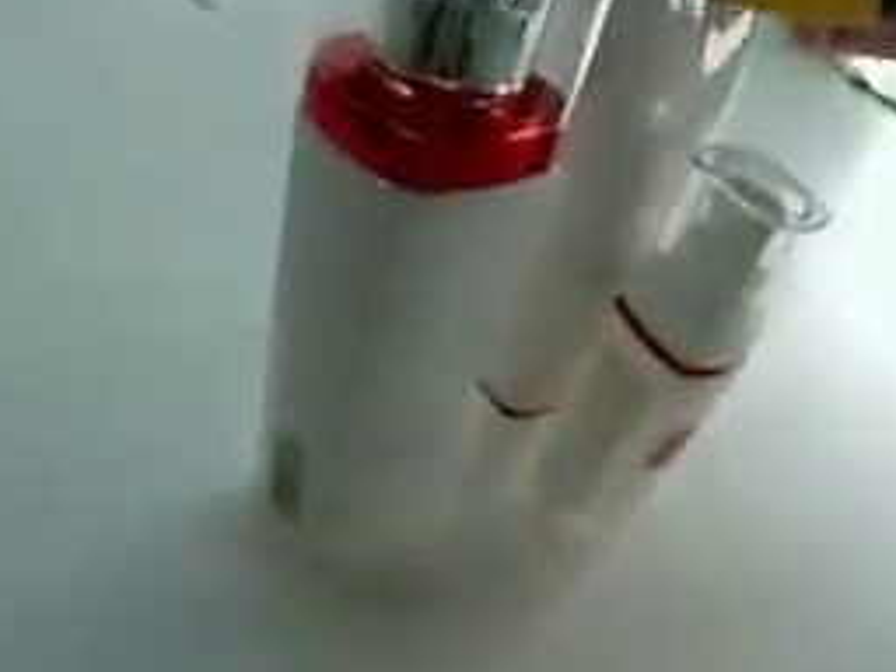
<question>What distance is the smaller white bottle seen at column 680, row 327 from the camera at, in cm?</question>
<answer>14.9cm</answer>
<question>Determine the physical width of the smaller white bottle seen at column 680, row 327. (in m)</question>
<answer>0.032m</answer>
